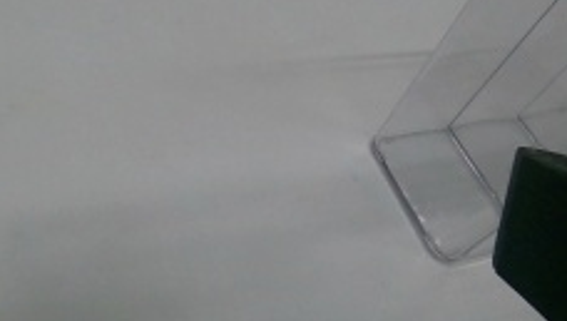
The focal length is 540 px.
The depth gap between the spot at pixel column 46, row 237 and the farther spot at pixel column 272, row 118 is 6 cm.
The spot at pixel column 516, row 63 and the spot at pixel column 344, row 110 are 9 cm apart.
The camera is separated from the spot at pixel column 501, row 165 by 18 cm.
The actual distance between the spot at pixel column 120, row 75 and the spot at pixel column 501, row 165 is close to 14 cm.
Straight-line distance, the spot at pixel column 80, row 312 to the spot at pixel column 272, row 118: 11 cm.
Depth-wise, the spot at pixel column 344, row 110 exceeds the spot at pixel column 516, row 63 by 8 cm.
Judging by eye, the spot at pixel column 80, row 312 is 16 cm from the camera.
